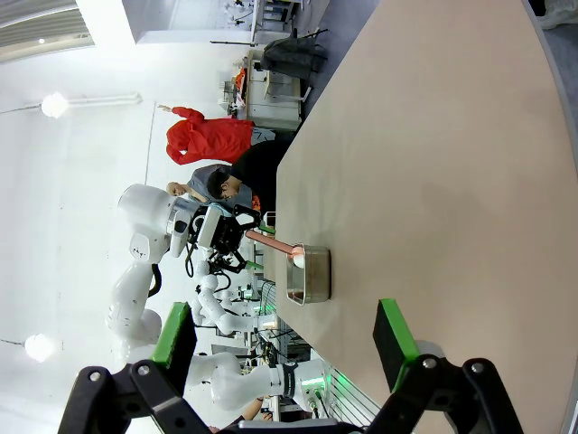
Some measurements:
lens-to-table at <433, 136> distance - 32 cm
true distance the table at <433, 136> to the steel pan at <312, 276> - 37 cm
the steel pan at <312, 276> distance to camera - 61 cm
depth of the spot at <15, 299> - 372 cm
far object the spot at <89, 39> vs the spot at <532, 209> - the spot at <89, 39>
